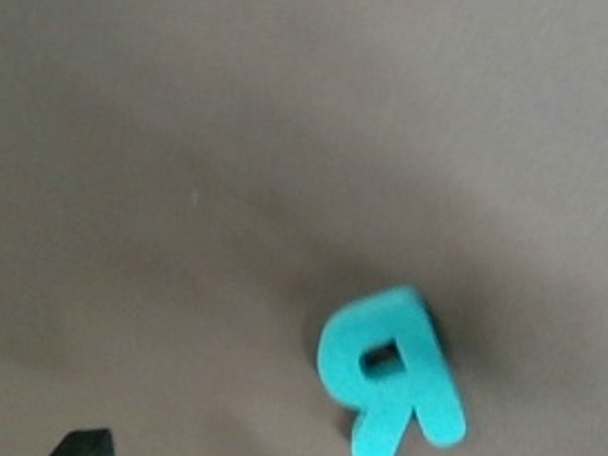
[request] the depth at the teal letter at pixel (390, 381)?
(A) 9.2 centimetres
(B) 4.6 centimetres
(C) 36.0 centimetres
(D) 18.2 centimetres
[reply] D
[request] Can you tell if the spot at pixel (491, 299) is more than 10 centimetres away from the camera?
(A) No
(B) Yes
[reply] B
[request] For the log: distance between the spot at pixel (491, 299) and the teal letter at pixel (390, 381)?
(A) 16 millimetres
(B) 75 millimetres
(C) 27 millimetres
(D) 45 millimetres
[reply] C
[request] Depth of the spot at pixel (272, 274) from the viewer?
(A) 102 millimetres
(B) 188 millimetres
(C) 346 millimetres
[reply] B
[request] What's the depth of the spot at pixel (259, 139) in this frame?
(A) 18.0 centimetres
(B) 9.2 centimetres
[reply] A
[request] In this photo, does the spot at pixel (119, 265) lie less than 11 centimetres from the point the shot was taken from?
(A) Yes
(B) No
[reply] B
